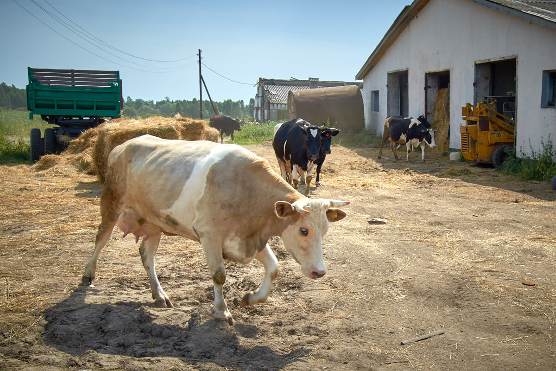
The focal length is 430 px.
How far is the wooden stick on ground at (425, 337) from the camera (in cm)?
353.5
